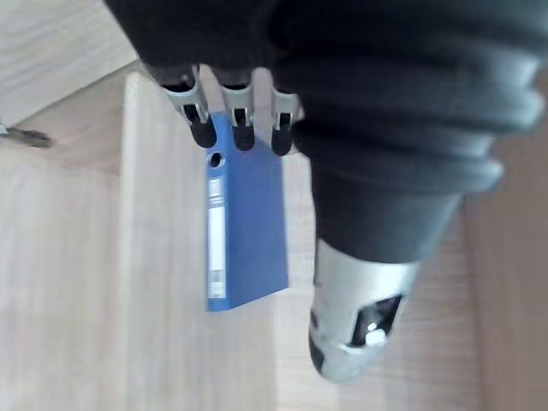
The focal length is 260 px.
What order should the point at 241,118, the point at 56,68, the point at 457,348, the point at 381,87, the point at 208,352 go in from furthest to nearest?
the point at 457,348 > the point at 208,352 > the point at 56,68 > the point at 241,118 > the point at 381,87

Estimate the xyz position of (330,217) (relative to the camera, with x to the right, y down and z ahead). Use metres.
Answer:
(0.017, 0.002, 0.089)

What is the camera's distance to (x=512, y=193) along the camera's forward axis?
29.4cm

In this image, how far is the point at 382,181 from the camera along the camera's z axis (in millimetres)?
67

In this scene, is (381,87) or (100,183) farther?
(100,183)

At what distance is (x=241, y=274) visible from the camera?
37.7cm

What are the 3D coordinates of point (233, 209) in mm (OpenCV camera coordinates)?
(-68, -5, 373)

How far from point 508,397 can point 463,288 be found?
156 millimetres

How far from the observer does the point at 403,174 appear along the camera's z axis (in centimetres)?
6.4

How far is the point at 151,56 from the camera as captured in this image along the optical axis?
69 millimetres

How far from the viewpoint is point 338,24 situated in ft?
0.167

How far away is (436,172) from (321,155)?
0.093 feet

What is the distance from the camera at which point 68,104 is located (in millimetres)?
316

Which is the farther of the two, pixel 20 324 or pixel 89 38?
pixel 20 324

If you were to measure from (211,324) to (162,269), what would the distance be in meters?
0.119

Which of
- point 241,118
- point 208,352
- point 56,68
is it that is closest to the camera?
point 241,118

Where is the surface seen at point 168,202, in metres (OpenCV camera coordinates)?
(-0.134, -0.012, 0.310)

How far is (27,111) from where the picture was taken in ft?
1.098

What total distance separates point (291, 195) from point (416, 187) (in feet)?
1.565

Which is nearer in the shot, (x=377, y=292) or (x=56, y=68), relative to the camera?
(x=377, y=292)

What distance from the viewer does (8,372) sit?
426 mm

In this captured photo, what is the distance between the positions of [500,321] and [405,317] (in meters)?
0.139

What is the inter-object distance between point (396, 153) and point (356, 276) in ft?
0.218
